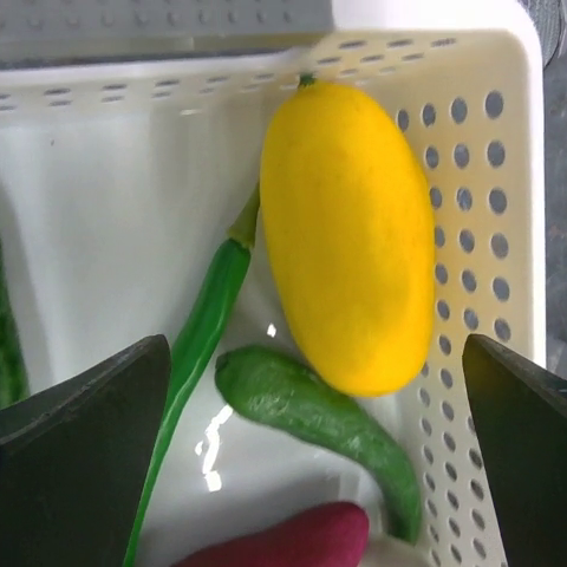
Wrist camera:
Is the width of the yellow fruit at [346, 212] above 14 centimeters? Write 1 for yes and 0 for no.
0
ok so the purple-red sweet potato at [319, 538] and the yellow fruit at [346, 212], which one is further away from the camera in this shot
purple-red sweet potato
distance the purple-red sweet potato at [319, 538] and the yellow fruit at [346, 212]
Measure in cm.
13.7
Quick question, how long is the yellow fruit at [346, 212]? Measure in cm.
10.7
